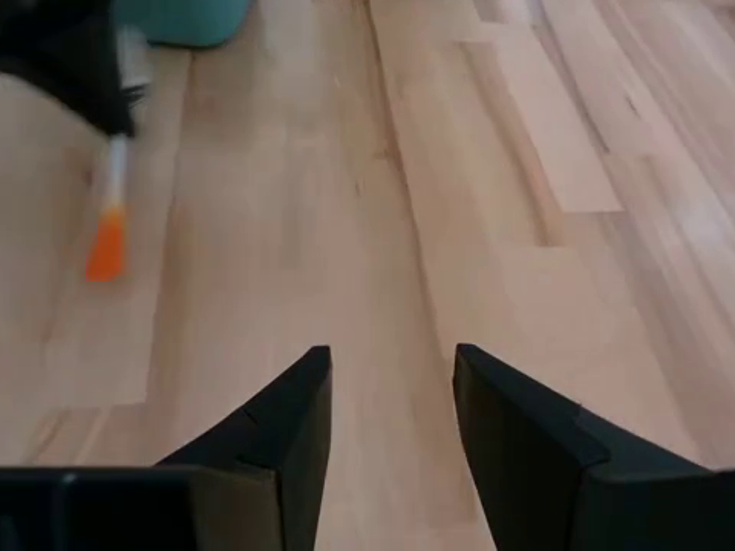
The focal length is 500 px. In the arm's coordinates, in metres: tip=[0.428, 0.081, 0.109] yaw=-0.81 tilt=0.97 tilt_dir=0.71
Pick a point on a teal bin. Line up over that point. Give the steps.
Teal bin: at (204, 32)
Going straight down, the gripper lands at: (355, 486)
Gap right in the image ≈ -0.107 m
Gap up in the image ≈ 0.285 m
Image right, in the arm's axes = (cos(yaw), sin(yaw)) = (cos(-0.81), sin(-0.81)) = (0.689, -0.724)
Image up, in the arm's axes = (-sin(yaw), cos(yaw)) = (0.724, 0.689)
Move = gap right · image right + gap up · image up = -0.107 · (0.689, -0.724) + 0.285 · (0.724, 0.689) = (0.133, 0.274) m
New position = tip + move = (0.428, 0.081) + (0.133, 0.274) = (0.561, 0.355) m
Length of the move = √(0.133² + 0.274²) = 0.305 m
Lined up before moving (within 0.02 m)? 0.305 ≥ 0.02, so no
